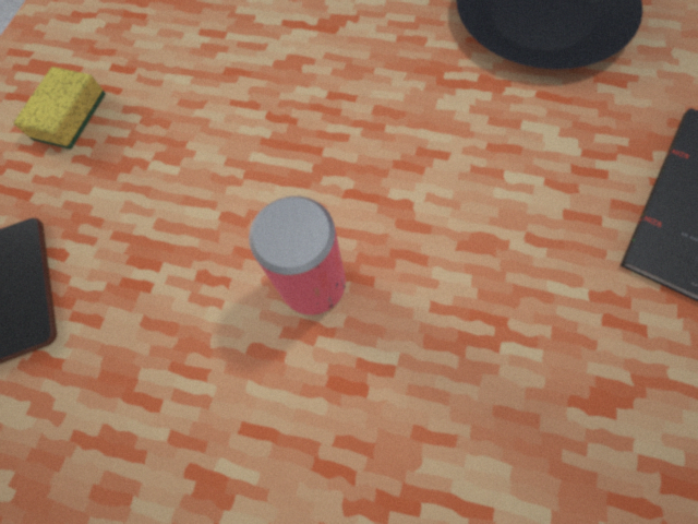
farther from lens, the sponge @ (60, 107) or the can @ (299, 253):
The sponge
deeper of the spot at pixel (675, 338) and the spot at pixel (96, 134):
The spot at pixel (96, 134)
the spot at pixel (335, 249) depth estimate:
34.5 cm
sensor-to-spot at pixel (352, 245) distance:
46.0 cm
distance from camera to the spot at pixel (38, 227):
48.2 cm
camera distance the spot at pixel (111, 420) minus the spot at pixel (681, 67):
-10.8 cm
